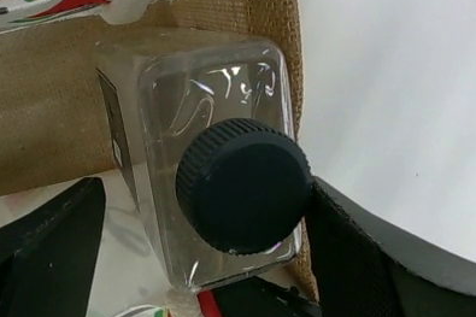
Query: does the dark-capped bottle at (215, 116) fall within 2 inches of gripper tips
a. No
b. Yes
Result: b
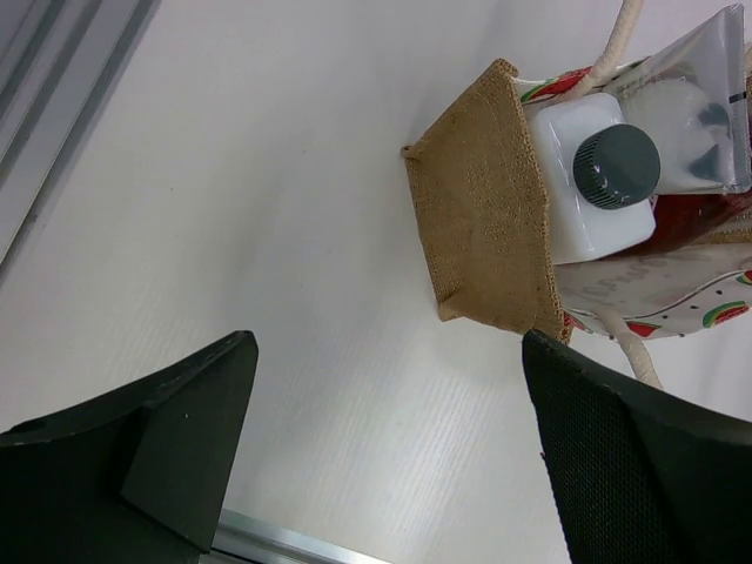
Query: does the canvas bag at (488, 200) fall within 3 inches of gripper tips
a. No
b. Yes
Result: a
